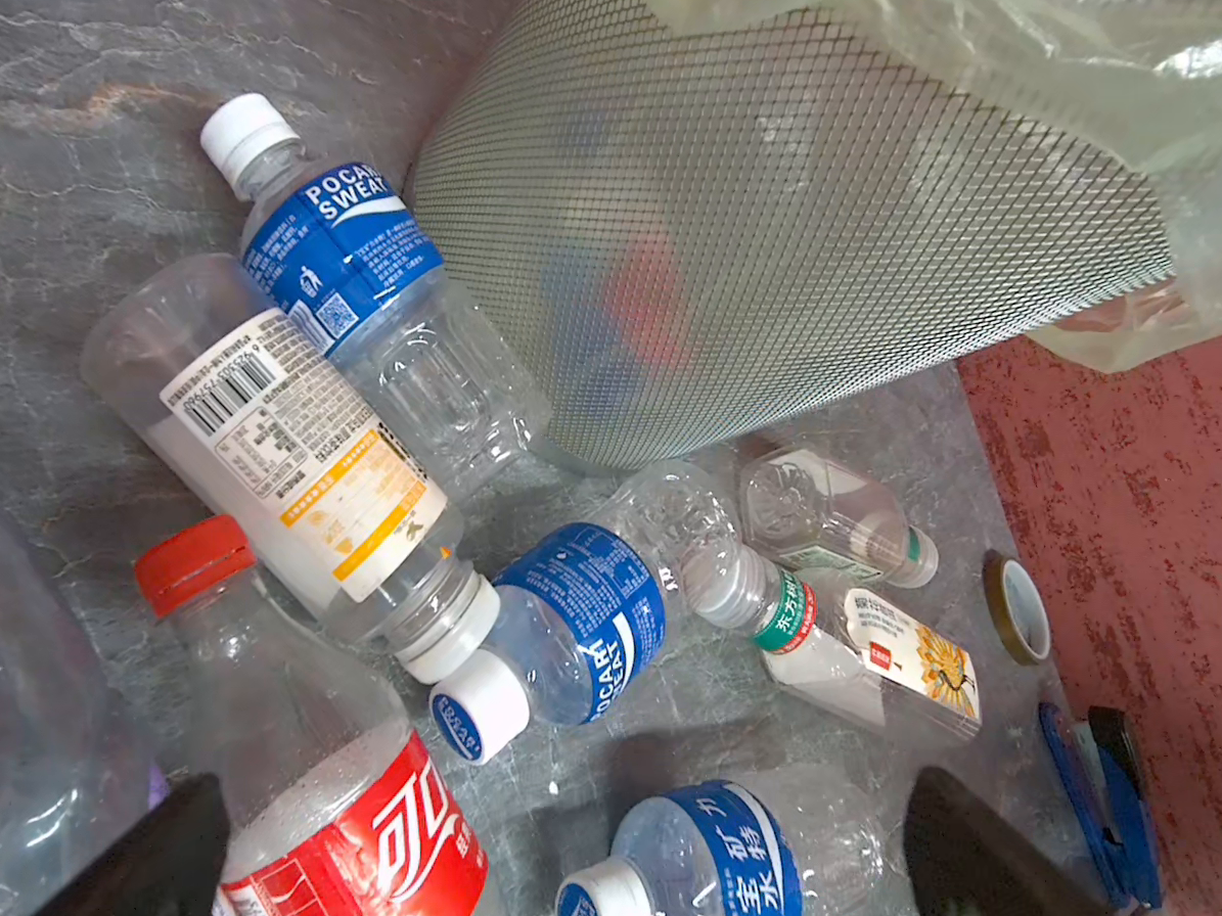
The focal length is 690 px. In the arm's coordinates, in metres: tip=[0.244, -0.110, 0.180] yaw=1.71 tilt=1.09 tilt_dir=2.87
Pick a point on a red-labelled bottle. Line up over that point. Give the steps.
Red-labelled bottle: at (356, 870)
Where the gripper would land: (276, 816)
Gap right in the picture ≈ 0.021 m
Gap up in the picture ≈ -0.011 m
Picture right, in the arm's axes = (cos(yaw), sin(yaw)) = (cos(1.71), sin(1.71)) = (-0.139, 0.990)
Picture up, in the arm's axes = (-sin(yaw), cos(yaw)) = (-0.990, -0.139)
Move = gap right × picture right + gap up × picture up = 0.021 × (-0.139, 0.990) + (-0.011) × (-0.990, -0.139) = (0.008, 0.022) m
Goal = tip + move = (0.244, -0.110) + (0.008, 0.022) = (0.252, -0.088) m
Length of the move = √(0.008² + 0.022²) = 0.023 m
Lined up before moving (within 0.02 m)? 0.023 ≥ 0.02, so no
